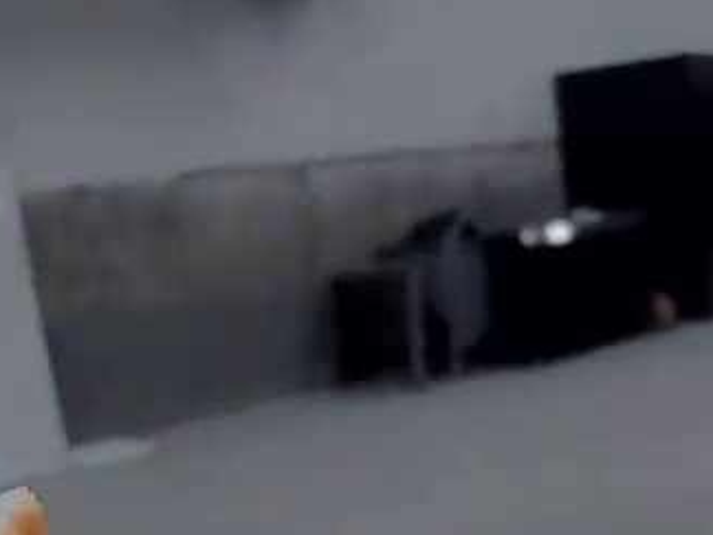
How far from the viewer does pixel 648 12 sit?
24.725 ft

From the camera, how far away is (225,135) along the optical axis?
217.13 inches

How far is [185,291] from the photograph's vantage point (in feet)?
17.67

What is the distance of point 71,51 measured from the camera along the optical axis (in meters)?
4.97

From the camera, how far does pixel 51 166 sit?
16.155 ft

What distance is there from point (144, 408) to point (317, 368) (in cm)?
101.7

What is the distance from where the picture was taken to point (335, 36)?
19.535ft

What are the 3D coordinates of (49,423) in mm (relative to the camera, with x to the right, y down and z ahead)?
(-1283, 628, 4827)

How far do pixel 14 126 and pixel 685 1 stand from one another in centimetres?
484.1

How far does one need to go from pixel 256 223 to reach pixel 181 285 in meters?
0.51

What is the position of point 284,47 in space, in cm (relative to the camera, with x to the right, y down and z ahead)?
(-35.7, -106.1, 574.7)

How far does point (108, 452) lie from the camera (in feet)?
16.63

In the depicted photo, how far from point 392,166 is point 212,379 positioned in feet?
4.97

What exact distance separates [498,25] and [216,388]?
8.805 feet

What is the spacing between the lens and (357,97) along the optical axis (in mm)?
6057

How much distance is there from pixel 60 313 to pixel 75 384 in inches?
12.14

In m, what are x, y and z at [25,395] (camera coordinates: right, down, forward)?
(-1.371, 0.504, 4.768)

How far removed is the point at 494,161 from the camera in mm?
6701
